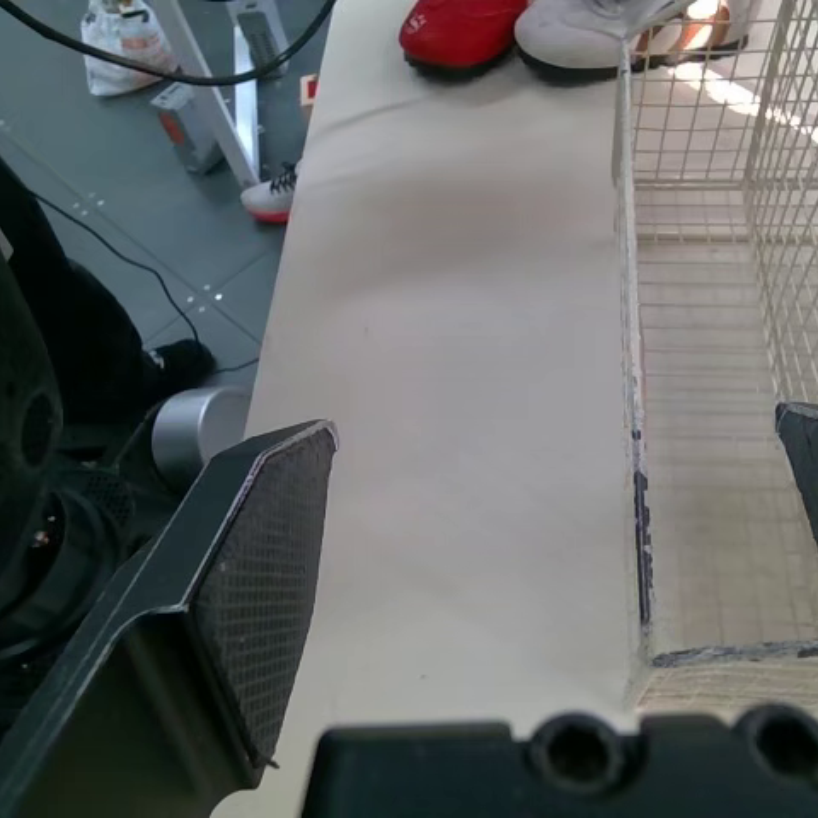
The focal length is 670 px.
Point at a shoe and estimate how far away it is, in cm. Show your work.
Pixel: (452, 38)
Edge pixels: (399, 39), (513, 39)
Apparent span = 513 - 399 = 114 px
Real span ≈ 7.6 cm
Distance = focal length × real span / apparent span = 670 × 7.6 / 114 = 44.7 cm
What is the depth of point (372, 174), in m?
0.407
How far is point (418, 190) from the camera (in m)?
0.396
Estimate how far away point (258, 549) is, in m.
0.072
